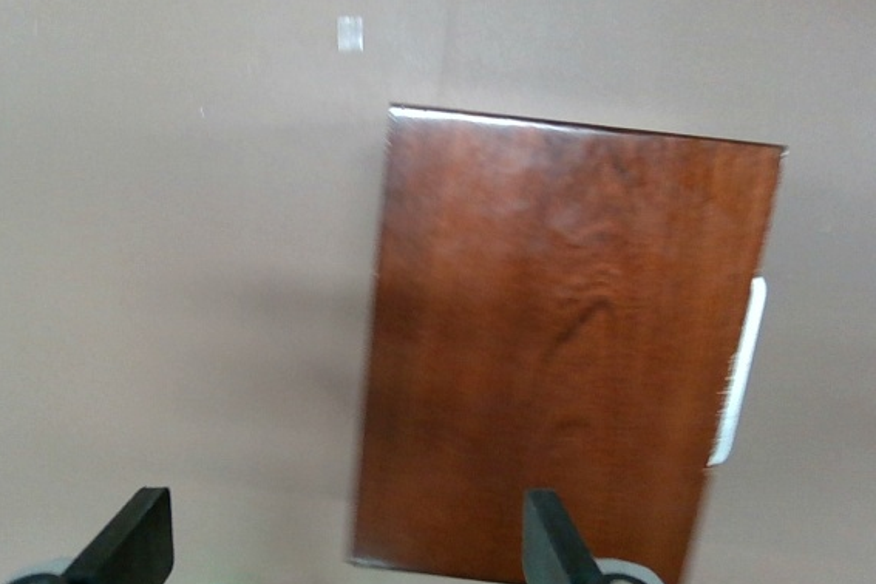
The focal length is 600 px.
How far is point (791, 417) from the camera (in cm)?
63.0
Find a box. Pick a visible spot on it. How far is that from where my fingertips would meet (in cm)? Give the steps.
Where the fingertips would meet: at (348, 503), depth ~ 16.4 cm
Box: at (567, 346), depth ~ 41.2 cm
Forward = object depth - fingertip depth = 41.2 - 16.4 = 24.8 cm
Right of the fingertips ~ 13.5 cm
Down from the fingertips ~ -1.4 cm
Distance = sqrt(forward**2 + right**2 + down**2) = sqrt(24.8**2 + 13.5**2 + (-1.4)**2) = 28.3 cm
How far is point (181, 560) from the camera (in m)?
0.707
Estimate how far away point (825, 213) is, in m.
0.586
